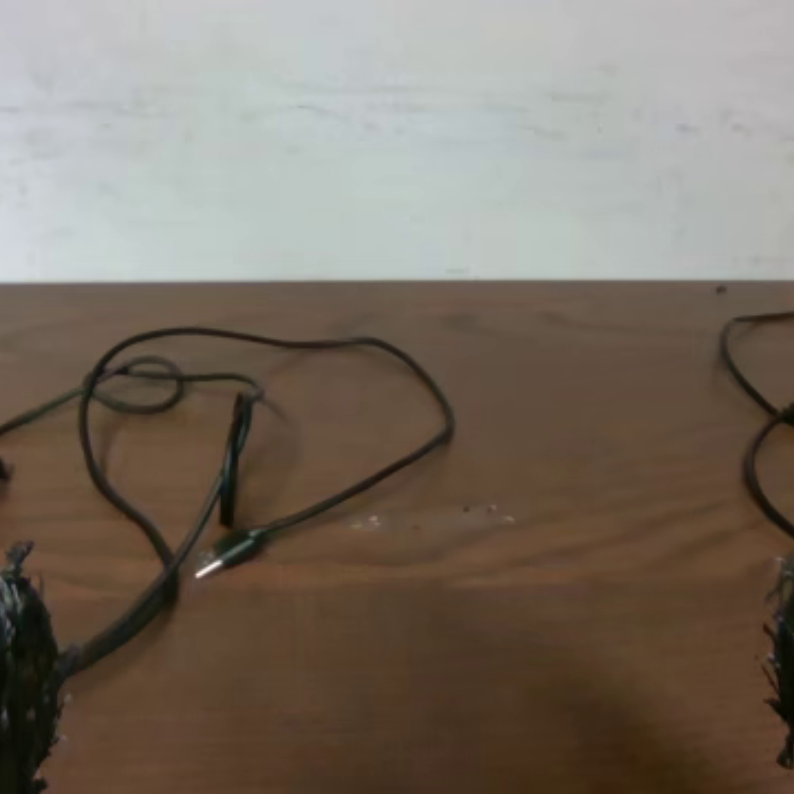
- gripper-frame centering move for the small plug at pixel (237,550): left 79 millimetres / down 134 millimetres
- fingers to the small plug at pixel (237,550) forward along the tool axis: 202 millimetres
